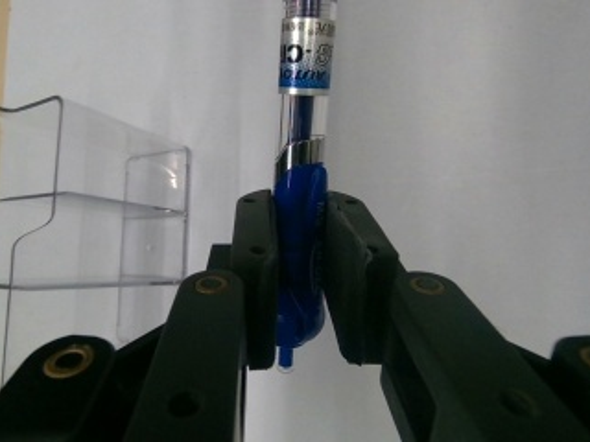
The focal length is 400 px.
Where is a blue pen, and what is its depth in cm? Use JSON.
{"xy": [306, 23], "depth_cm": 7.9}
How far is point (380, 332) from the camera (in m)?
0.078
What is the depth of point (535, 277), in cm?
15.3
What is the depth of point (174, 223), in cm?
23.4
